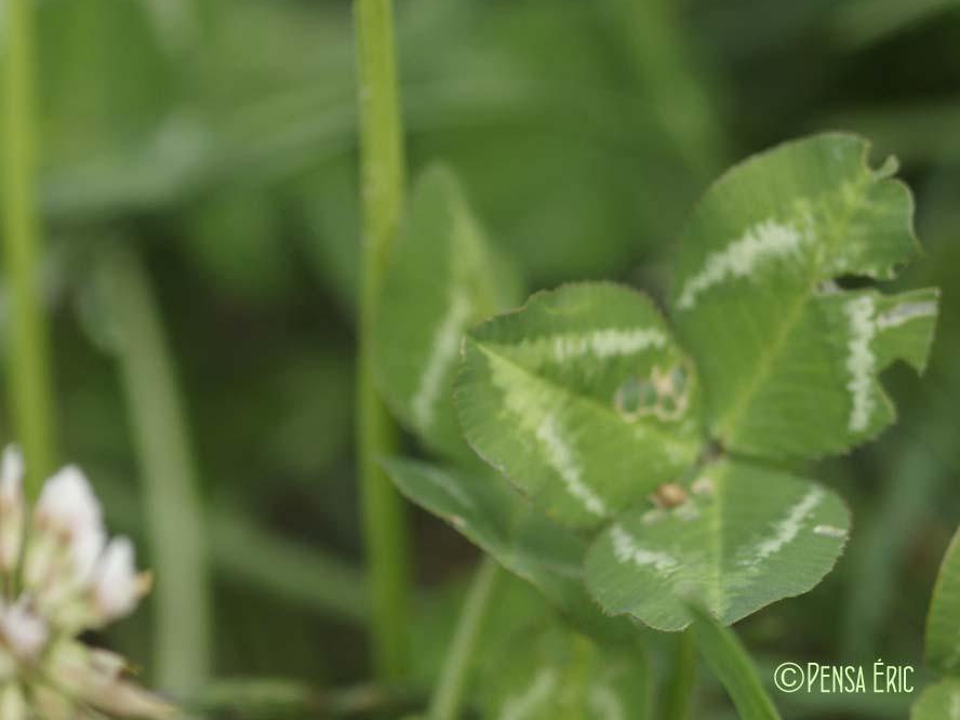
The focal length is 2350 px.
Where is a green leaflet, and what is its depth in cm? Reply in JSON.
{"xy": [798, 297], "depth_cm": 14.4}
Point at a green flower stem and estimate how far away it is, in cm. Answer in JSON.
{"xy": [374, 261], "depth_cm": 15.3}
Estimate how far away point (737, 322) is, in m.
0.146
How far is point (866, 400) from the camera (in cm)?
14.2
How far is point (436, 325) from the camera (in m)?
0.153
